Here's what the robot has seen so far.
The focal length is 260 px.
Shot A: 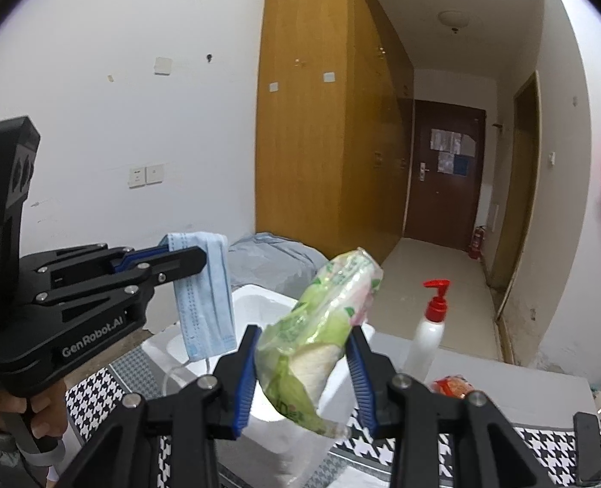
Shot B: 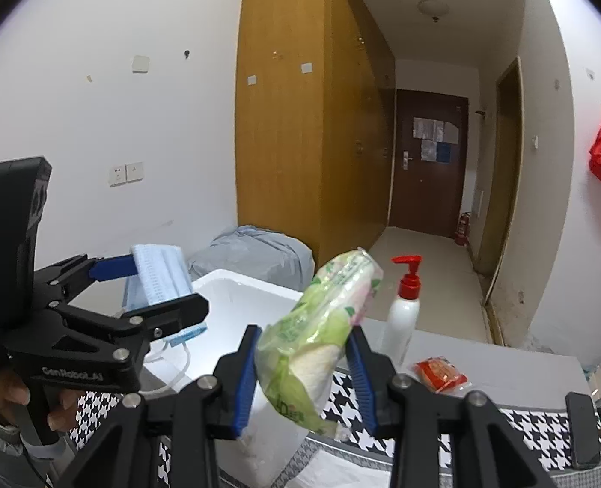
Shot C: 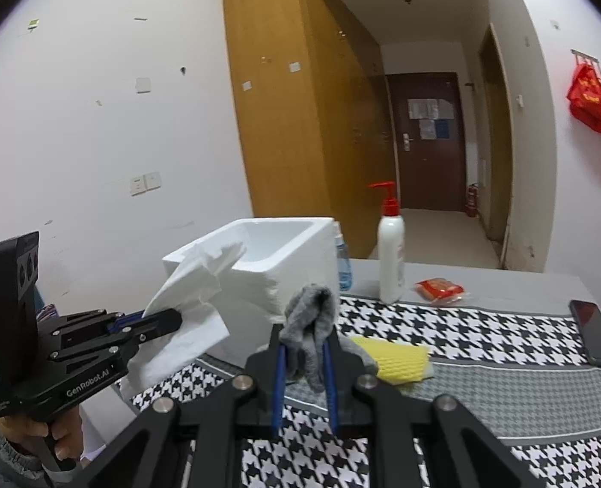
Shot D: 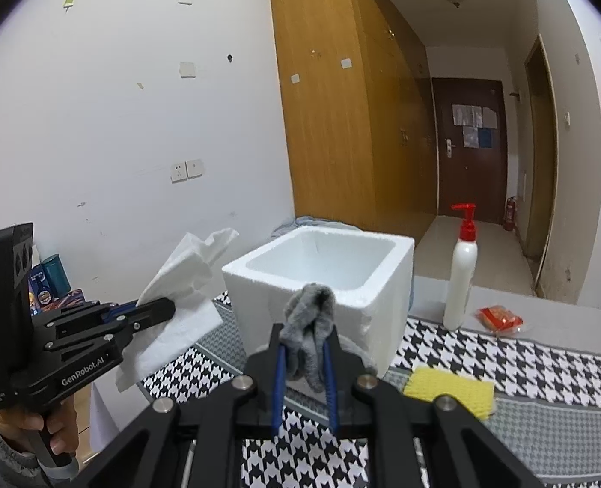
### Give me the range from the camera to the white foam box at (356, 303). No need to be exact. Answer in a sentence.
In this image, the depth of the white foam box at (356, 303) is roughly 20 centimetres.

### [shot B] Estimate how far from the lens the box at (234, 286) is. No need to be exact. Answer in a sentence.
The box at (234, 286) is at a depth of 32 centimetres.

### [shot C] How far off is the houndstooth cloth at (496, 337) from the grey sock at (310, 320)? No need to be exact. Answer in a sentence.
The vector from the grey sock at (310, 320) to the houndstooth cloth at (496, 337) has a length of 34 centimetres.

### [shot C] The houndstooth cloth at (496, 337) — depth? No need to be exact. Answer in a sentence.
The scene depth at the houndstooth cloth at (496, 337) is 28 centimetres.

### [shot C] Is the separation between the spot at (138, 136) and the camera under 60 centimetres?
No

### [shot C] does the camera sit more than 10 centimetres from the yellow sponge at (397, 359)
Yes

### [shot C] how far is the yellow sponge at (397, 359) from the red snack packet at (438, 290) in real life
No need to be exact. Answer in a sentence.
The estimated distance from the yellow sponge at (397, 359) to the red snack packet at (438, 290) is 18 centimetres.

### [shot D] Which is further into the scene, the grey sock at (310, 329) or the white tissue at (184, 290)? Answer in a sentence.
Between the grey sock at (310, 329) and the white tissue at (184, 290), the one lying at greater depth is the white tissue.

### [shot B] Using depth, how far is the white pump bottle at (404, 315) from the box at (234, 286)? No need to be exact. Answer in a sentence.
The straight-line distance between the white pump bottle at (404, 315) and the box at (234, 286) is 21 centimetres.

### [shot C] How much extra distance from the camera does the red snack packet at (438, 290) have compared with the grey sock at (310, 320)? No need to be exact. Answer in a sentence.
The additional distance from the camera to the red snack packet at (438, 290), beyond the grey sock at (310, 320), is 29 centimetres.

